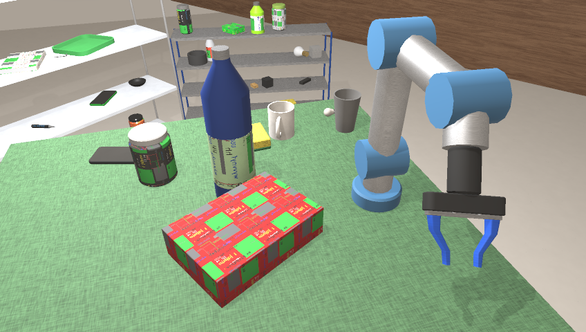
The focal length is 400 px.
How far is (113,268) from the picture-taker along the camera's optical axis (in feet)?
2.259

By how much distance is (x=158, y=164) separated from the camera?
0.839 metres

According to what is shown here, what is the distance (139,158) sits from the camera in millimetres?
824

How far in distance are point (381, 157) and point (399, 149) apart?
0.038m

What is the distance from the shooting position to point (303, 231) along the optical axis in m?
0.701

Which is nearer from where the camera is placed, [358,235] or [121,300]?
[121,300]

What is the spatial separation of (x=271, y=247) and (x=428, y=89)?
34.3 cm

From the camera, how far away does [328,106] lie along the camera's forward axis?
1183 mm

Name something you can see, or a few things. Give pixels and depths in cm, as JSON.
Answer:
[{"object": "mug", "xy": [281, 120], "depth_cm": 99.5}, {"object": "bottle", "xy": [228, 123], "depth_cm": 71.4}, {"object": "jar", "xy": [153, 154], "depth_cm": 82.1}, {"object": "box", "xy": [242, 235], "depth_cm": 66.3}]

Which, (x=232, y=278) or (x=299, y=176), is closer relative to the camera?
(x=232, y=278)

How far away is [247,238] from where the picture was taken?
2.153 ft

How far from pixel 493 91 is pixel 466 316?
13.20 inches

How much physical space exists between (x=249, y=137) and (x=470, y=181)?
1.315 feet

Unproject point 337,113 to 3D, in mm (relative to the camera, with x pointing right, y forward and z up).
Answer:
(115, 1028, 136)

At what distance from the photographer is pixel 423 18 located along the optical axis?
2.037 feet

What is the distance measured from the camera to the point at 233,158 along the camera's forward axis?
0.757m

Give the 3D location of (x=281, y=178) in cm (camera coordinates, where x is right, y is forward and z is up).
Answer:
(-2.5, 89.3, -2.9)

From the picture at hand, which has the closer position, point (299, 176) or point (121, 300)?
point (121, 300)
